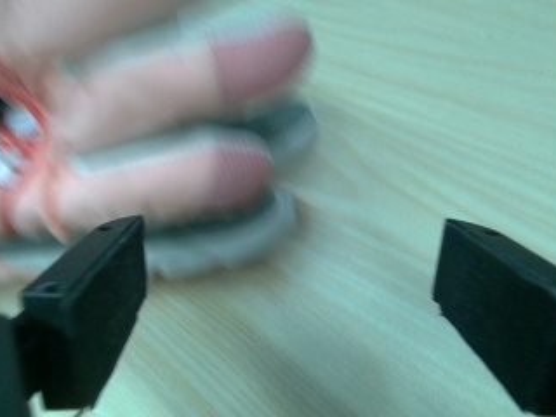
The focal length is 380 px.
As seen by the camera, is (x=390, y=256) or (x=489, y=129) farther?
(x=489, y=129)

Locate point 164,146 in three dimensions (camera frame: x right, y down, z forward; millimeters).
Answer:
(-38, -21, 125)

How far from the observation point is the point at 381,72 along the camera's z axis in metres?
0.22

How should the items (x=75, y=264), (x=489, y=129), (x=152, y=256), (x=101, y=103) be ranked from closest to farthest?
(x=75, y=264) → (x=101, y=103) → (x=152, y=256) → (x=489, y=129)

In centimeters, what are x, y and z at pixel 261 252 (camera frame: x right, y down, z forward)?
(-0.7, 1.9, 15.8)

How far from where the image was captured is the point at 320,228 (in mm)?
164

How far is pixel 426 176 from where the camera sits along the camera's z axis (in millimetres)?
177

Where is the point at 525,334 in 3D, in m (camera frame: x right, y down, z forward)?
(0.045, 0.023, 0.071)

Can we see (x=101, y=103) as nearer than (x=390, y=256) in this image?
Yes

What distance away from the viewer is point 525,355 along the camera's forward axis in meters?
0.07

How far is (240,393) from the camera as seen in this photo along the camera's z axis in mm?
129

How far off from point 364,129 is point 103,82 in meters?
0.12

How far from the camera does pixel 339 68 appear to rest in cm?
22.0

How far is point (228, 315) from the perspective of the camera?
144mm

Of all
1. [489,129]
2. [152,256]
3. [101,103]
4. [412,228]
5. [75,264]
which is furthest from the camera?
[489,129]

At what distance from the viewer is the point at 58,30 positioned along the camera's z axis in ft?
0.40

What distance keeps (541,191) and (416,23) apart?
13.2 cm

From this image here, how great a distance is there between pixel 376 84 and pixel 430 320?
0.426 ft

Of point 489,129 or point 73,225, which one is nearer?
point 73,225

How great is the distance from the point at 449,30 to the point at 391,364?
20.2 cm

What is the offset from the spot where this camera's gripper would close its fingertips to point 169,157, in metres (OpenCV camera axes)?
(-0.037, -0.025, 0.009)

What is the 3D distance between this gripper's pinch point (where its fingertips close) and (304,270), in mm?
45

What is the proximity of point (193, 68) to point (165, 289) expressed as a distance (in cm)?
8.6

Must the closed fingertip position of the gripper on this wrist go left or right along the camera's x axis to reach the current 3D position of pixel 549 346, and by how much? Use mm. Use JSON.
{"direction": "right", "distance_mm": 44}

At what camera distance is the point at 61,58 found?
0.12 metres

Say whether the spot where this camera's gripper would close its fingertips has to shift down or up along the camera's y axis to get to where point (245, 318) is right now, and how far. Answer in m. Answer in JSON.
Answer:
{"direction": "down", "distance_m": 0.034}

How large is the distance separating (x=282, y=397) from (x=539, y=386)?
0.268ft
